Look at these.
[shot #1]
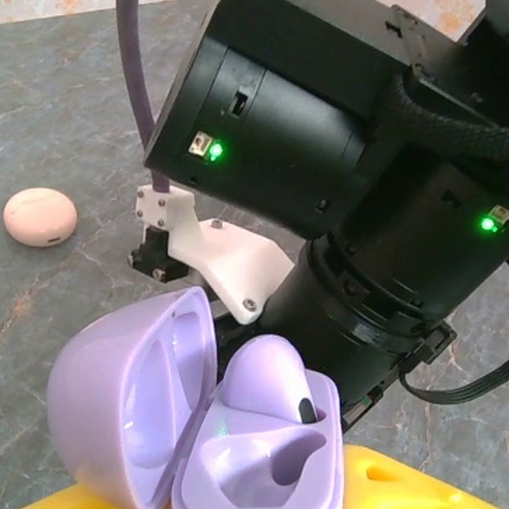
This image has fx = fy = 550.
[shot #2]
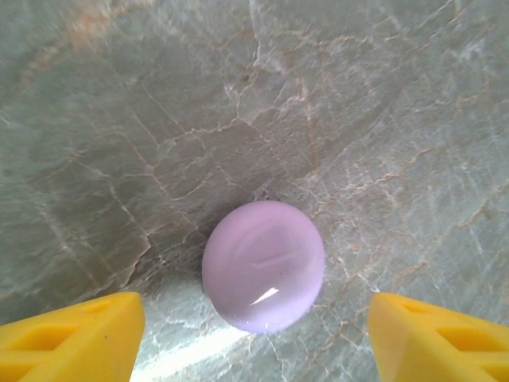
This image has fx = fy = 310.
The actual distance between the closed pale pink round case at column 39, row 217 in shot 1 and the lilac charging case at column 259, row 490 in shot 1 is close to 35 cm.
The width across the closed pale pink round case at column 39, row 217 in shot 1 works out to 5 cm.
